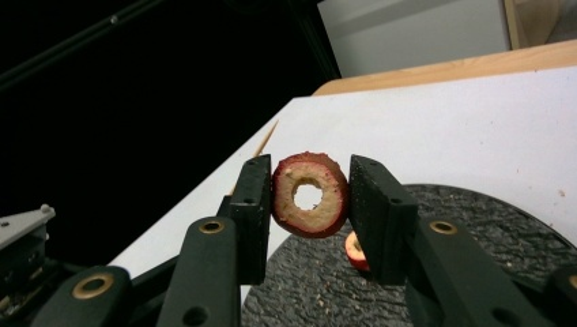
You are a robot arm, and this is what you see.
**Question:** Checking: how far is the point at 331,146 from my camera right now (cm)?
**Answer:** About 39.7 cm from the camera.

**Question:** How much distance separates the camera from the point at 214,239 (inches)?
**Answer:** Close to 2.6 in.

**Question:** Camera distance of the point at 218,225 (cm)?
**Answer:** It's roughly 7.2 cm from the lens.

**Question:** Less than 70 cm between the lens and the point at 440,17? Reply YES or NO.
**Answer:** NO

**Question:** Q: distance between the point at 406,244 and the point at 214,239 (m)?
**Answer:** Around 0.046 m, point to point.

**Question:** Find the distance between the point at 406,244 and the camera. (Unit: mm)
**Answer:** Maybe 73 mm.

